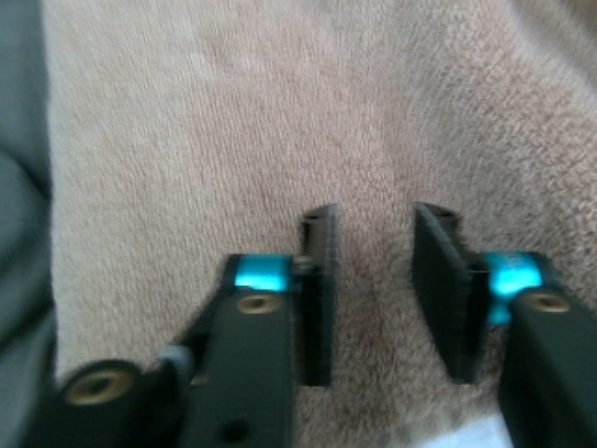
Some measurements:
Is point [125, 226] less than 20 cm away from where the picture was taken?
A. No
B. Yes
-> B. Yes
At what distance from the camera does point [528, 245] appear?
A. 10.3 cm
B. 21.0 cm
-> A. 10.3 cm
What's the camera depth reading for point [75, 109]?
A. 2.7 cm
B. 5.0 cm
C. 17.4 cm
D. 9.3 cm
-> C. 17.4 cm
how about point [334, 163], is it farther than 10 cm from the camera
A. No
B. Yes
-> B. Yes
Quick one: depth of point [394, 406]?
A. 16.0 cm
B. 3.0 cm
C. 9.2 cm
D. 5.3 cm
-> C. 9.2 cm
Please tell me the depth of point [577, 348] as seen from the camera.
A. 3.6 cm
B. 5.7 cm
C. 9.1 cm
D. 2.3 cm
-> B. 5.7 cm
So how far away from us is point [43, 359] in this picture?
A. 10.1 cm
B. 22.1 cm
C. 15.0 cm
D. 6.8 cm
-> B. 22.1 cm
